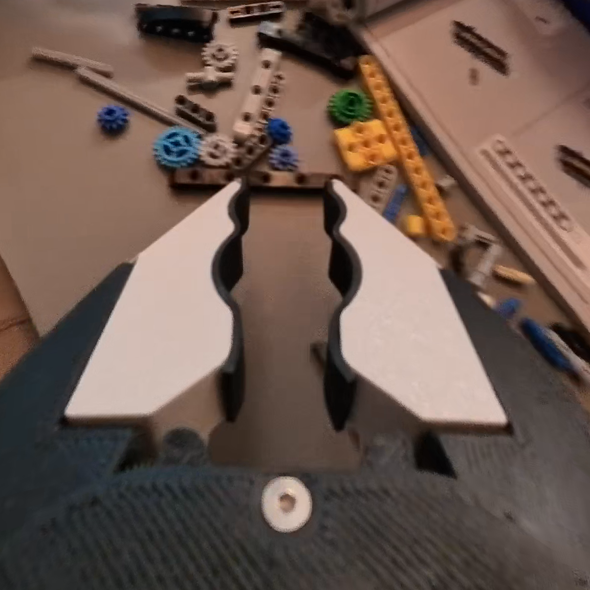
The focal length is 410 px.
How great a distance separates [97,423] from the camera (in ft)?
0.220

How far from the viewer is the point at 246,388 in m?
0.177

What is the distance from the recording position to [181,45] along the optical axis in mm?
193

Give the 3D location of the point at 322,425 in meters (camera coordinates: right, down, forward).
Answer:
(0.011, 0.050, 0.178)

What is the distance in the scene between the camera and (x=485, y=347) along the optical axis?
0.256ft

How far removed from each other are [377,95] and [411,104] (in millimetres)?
18

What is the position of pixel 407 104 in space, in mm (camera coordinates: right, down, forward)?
(57, -97, 196)

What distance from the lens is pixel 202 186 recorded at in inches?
7.14

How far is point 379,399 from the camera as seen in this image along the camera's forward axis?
7.2 cm

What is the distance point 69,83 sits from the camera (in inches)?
7.23

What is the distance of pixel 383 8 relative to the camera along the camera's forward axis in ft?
0.615

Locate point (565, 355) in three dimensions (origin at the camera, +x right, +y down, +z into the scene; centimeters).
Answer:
(11.6, 2.4, 18.7)

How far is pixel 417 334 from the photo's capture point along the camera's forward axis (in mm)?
80
